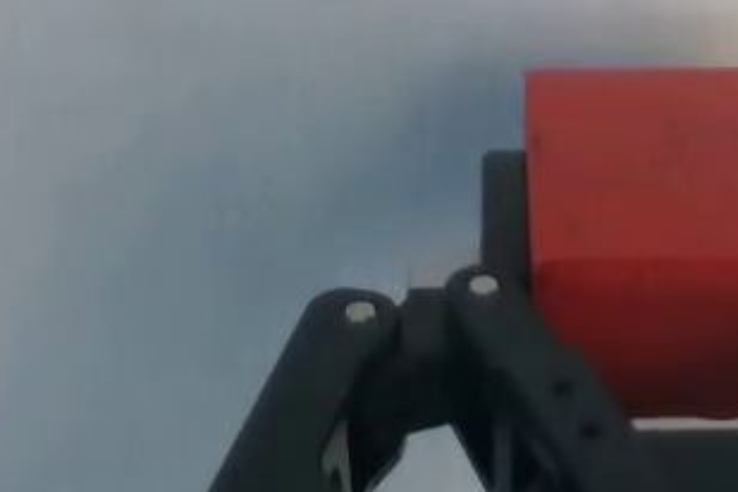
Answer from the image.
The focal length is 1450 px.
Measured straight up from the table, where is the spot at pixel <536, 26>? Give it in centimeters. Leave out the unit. 0.0
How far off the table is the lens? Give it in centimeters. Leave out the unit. 25.9
